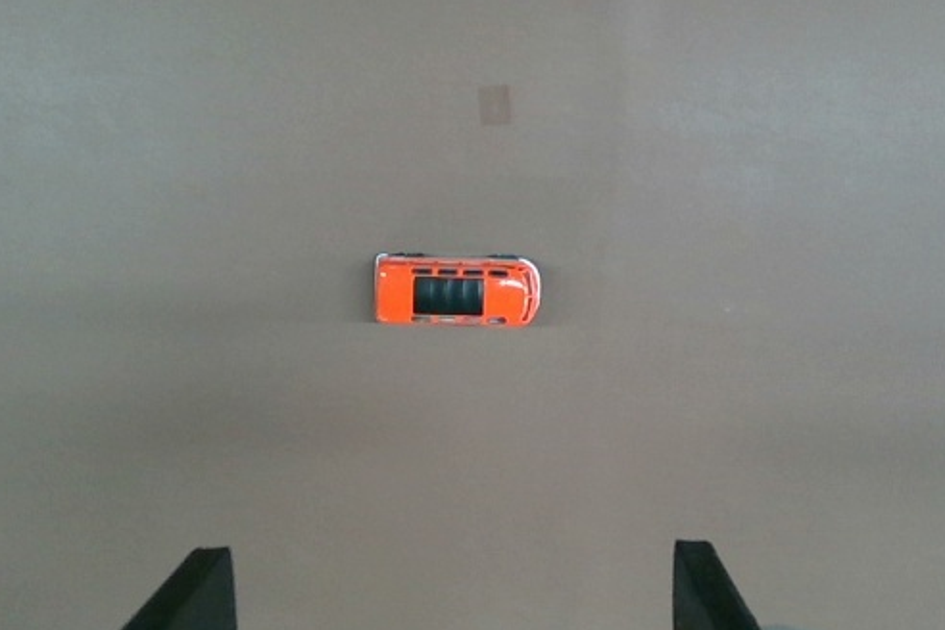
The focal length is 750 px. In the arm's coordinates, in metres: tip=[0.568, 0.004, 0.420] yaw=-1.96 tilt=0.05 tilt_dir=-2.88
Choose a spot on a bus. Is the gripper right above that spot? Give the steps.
Bus: pixel (456, 290)
Spot straight below the gripper: (477, 298)
Gap right in the image: about -0.015 m
Gap up in the image: about 0.006 m
Image right, in the arm's axes = (cos(yaw), sin(yaw)) = (cos(-1.96), sin(-1.96)) = (-0.379, -0.925)
Image up, in the arm's axes = (-sin(yaw), cos(yaw)) = (0.925, -0.379)
Move = gap right * image right + gap up * image up = -0.015 * (-0.379, -0.925) + 0.006 * (0.925, -0.379) = (0.011, 0.012) m
New position = tip + move = (0.568, 0.004) + (0.011, 0.012) = (0.579, 0.016) m
Distance to move = sqrt(0.011^2 + 0.012^2) = 0.016 m
Lined up (within 0.02 m)? 0.016 < 0.02, so yes
